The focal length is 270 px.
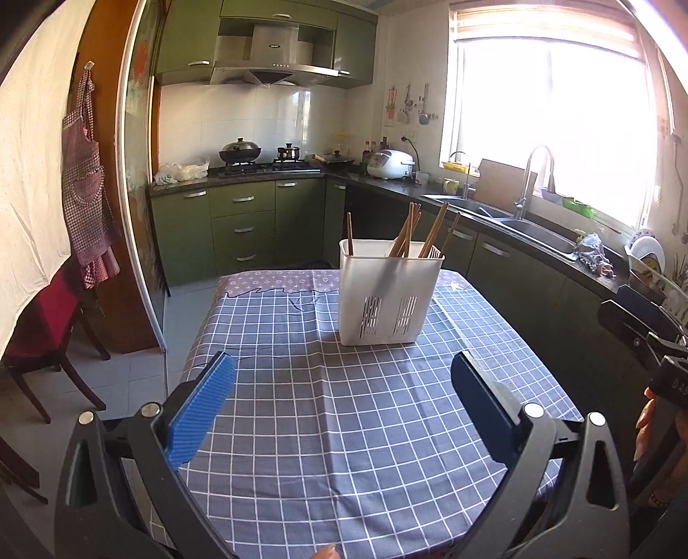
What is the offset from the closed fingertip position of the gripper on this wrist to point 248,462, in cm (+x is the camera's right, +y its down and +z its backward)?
(-10.3, 16.5, -9.8)

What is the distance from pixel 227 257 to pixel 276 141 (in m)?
1.111

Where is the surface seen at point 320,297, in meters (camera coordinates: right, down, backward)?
(-0.042, 0.032, -0.537)

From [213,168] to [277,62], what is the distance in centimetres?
100.5

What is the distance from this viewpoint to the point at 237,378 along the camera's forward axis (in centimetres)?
33.7

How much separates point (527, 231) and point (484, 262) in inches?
15.97

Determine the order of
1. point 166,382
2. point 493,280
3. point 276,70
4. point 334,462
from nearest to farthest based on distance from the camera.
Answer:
point 334,462
point 493,280
point 166,382
point 276,70

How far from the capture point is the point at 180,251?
62.31 inches

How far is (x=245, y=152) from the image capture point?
1652mm

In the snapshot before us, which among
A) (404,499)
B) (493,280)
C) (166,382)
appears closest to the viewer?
(404,499)

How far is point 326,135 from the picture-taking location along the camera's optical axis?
7.356 feet

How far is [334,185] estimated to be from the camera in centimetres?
181.0

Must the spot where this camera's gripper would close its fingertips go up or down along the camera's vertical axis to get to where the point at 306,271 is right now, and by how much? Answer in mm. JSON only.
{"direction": "up", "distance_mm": 59}

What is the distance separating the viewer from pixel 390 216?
4.566ft

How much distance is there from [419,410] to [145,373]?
139.8 centimetres

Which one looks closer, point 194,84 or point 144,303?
point 144,303

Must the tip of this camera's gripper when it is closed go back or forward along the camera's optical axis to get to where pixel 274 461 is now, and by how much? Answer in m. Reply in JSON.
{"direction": "forward", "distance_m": 0.106}

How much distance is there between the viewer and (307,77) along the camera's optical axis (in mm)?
1615

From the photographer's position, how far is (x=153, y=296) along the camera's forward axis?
1.225 meters

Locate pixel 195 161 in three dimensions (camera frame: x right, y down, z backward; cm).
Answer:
(-119.2, -97.3, -175.3)

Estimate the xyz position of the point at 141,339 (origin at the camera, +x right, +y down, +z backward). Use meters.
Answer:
(-1.113, 0.321, -1.139)

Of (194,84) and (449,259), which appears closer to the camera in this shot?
(449,259)

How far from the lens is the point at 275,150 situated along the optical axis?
2.079 m

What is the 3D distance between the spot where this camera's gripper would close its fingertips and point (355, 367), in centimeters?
26.4

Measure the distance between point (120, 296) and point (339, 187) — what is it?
152.3 cm

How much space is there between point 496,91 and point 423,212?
1.073 m
